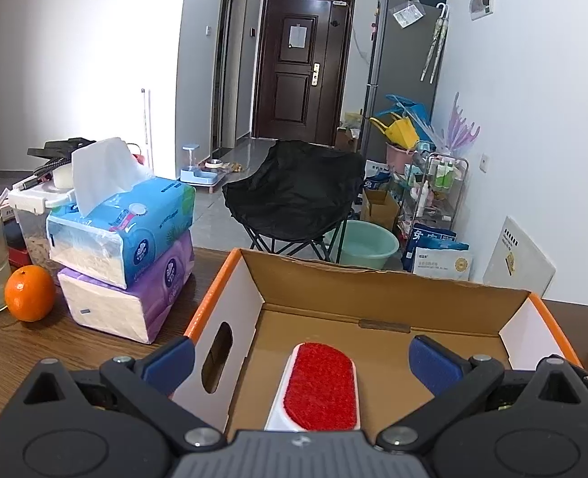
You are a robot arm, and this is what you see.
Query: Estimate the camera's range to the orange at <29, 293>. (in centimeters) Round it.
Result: 27 cm
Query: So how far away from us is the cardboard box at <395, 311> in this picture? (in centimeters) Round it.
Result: 33 cm
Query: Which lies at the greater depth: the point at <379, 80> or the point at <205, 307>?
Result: The point at <379, 80>
